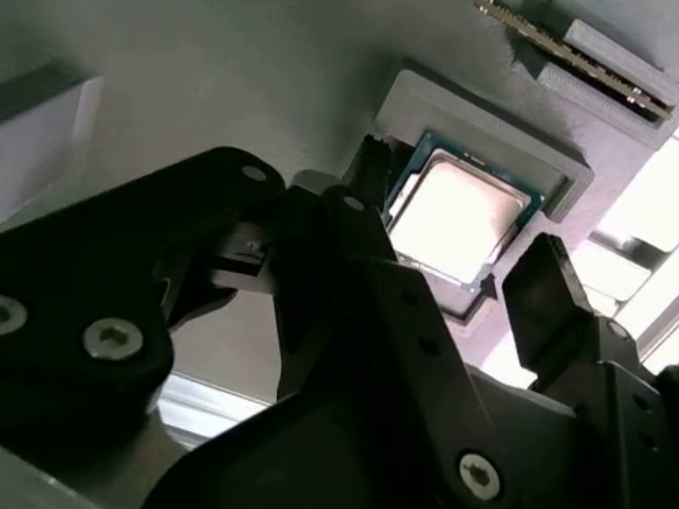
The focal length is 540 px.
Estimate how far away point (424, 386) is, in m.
0.074
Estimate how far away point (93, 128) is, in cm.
14.7
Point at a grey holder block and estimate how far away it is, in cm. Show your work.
Location: (423, 101)
Edge pixels: (388, 94), (582, 191)
Size in the image = sqrt((582 - 388)^2 + (191 - 94)^2) = 217 px
Physical size ≈ 5.8 cm
Distance = focal length * physical size / size in the image = 540 * 5.8 / 217 = 14.4 cm
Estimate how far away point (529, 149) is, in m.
0.140
